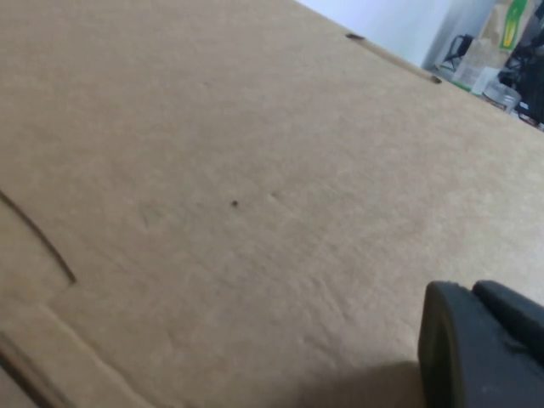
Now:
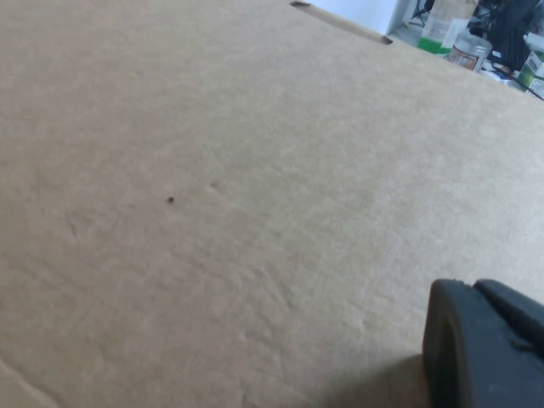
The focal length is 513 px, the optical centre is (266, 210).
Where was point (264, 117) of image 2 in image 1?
[321, 138]
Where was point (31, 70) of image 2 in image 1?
[106, 69]
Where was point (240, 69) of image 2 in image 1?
[298, 90]
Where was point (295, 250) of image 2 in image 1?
[350, 265]
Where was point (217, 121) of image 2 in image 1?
[277, 136]
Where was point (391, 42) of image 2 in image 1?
[440, 81]
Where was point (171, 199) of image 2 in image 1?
[235, 203]
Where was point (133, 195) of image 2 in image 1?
[199, 195]
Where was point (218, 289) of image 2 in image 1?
[279, 292]
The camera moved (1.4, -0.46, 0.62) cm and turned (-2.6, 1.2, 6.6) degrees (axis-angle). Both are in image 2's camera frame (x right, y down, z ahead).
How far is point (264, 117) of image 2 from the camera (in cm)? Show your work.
Match in image 1: (321, 138)
Lens distortion: small
Without the rotation = (321, 138) rotated by (2.6, -1.2, -6.6) degrees = (301, 109)
Parallax in x = 301 - 264 = 37 px
Pixels from centre = 301 - 266 = 35 px
Depth = (focal length * move right - pixels from centre * move ahead) / parallax = (513 * 1.4 - 35 * 0.62) / 37 = (718.2 - 21.7) / 37 = 696.5 / 37 = 18.8 cm
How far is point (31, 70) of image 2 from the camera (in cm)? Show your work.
Match in image 1: (106, 69)
Lens distortion: small
Without the rotation = (106, 69) rotated by (2.6, -1.2, -6.6) degrees = (75, 63)
Parallax in x = 75 - 31 = 44 px
Pixels from centre = 75 - 266 = -191 px
Depth = (focal length * move right - pixels from centre * move ahead) / parallax = (513 * 1.4 - (-191) * 0.62) / 44 = (718.2 - (-118.42)) / 44 = 836.62 / 44 = 19.0 cm
